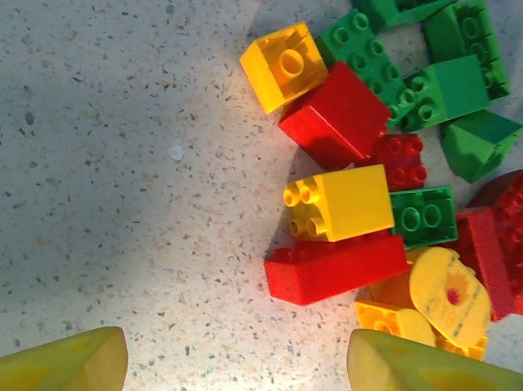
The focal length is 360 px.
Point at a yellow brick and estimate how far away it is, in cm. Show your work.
Location: (337, 205)
Endpoints: (291, 215), (388, 195)
Apparent size = √((388 - 291)² + (215 - 195)²) = 99 px
Actual size ≈ 4.8 cm
Distance from the camera = focal length · actual size / apparent size = 360 · 4.8 / 99 = 17.5 cm
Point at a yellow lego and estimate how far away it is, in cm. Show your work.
Location: (282, 64)
Endpoints: (251, 82), (317, 49)
Apparent size = √((317 - 251)² + (82 - 49)²) = 74 px
Actual size ≈ 3.6 cm
Distance from the camera = focal length · actual size / apparent size = 360 · 3.6 / 74 = 17.5 cm
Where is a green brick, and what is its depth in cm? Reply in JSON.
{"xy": [425, 213], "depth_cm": 20.1}
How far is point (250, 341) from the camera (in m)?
0.18
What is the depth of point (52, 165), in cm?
15.1
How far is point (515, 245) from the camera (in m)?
0.22
